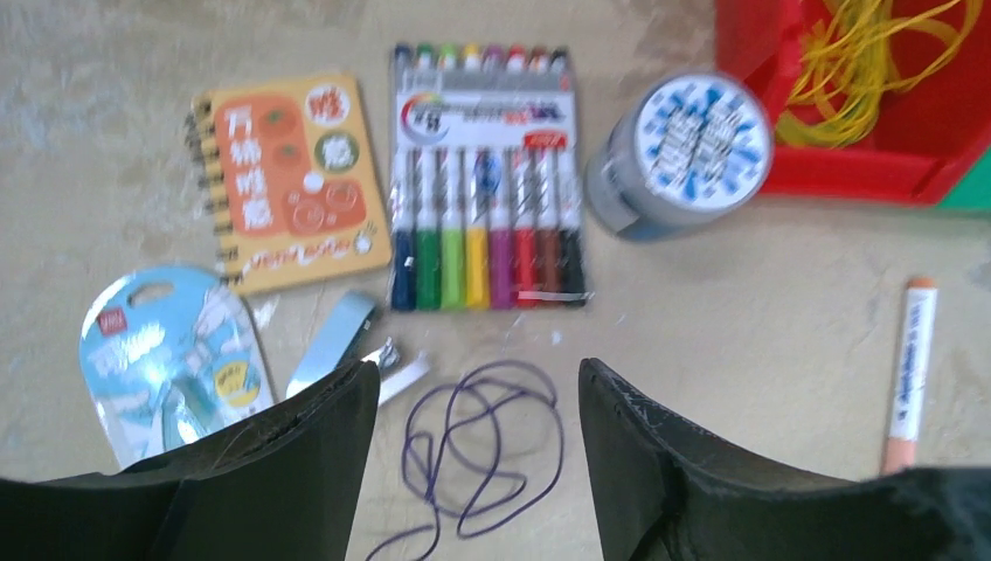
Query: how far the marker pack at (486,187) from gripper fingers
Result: Around 13.3 centimetres
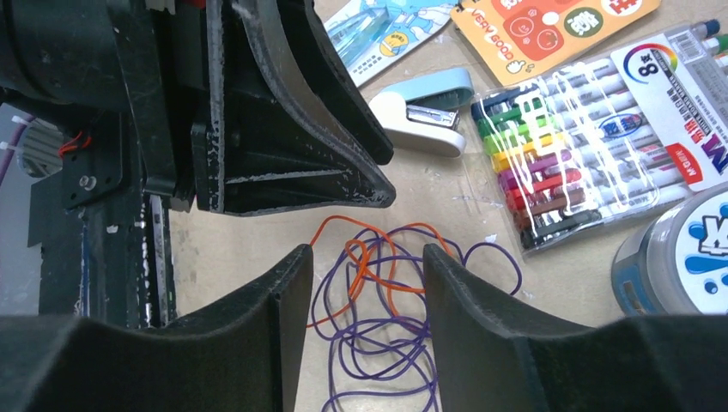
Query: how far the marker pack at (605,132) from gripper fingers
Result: Around 15.7 centimetres
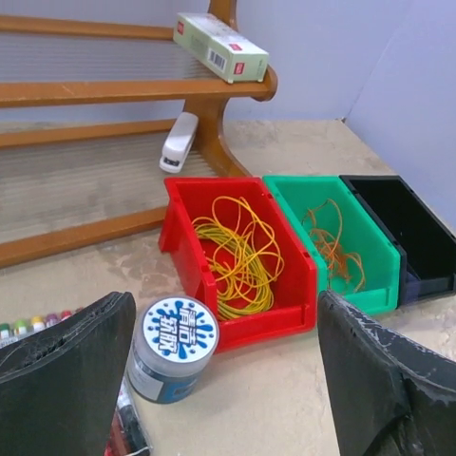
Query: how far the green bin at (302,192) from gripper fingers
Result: Around 38.9 centimetres
